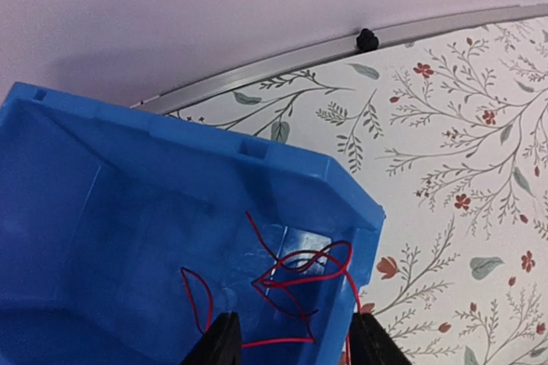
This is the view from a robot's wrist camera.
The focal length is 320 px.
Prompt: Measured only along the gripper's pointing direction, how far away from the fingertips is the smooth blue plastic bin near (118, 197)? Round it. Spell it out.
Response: Thirteen centimetres

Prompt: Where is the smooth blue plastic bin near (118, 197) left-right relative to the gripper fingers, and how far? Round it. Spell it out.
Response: Left fourteen centimetres

